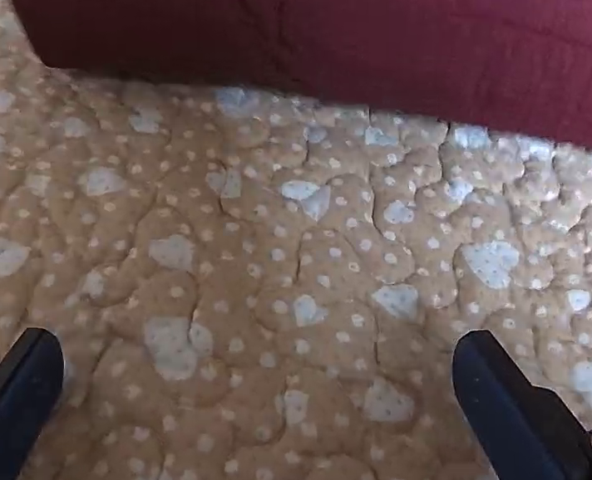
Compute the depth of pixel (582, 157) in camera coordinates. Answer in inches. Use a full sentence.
In this image, the depth of pixel (582, 157) is roughly 7.1 inches.
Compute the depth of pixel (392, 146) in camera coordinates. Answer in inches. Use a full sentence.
In this image, the depth of pixel (392, 146) is roughly 6.8 inches.
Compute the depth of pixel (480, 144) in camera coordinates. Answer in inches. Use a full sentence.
In this image, the depth of pixel (480, 144) is roughly 7.0 inches.
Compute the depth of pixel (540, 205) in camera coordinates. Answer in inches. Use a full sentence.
In this image, the depth of pixel (540, 205) is roughly 6.5 inches.
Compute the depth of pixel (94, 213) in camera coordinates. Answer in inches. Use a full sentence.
In this image, the depth of pixel (94, 213) is roughly 5.6 inches.
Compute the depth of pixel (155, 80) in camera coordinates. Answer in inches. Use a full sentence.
In this image, the depth of pixel (155, 80) is roughly 7.1 inches.
